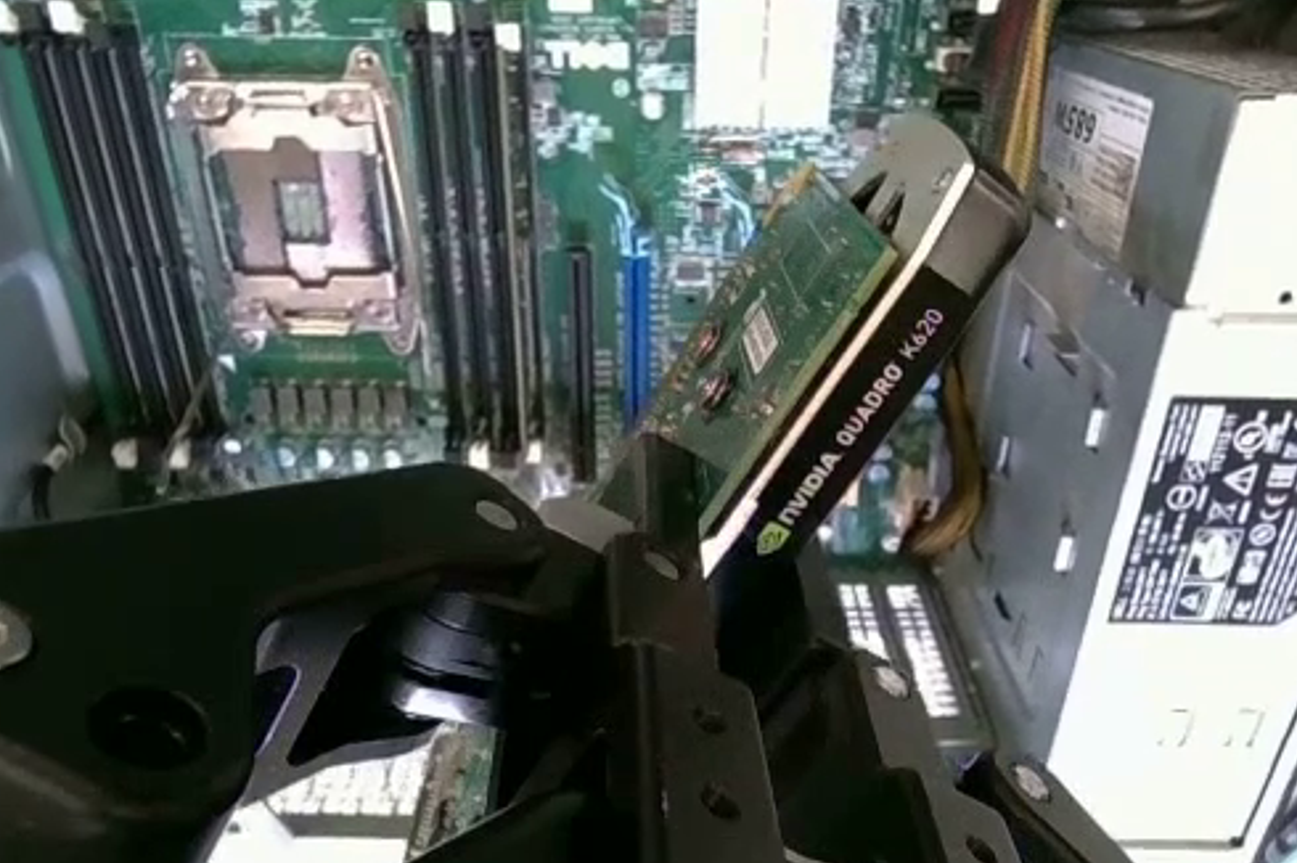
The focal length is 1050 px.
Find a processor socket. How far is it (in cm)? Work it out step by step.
Pixel: (297, 154)
Edge pixels: (207, 208), (401, 184)
Size in the image = √((401 - 207)² + (208 - 184)²) = 195 px
True size ≈ 6.9 cm
Distance from the camera = focal length × true size / size in the image = 1050 × 6.9 / 195 = 37.2 cm
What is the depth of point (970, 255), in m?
0.13
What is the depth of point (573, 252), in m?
0.36
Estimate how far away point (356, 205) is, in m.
0.36
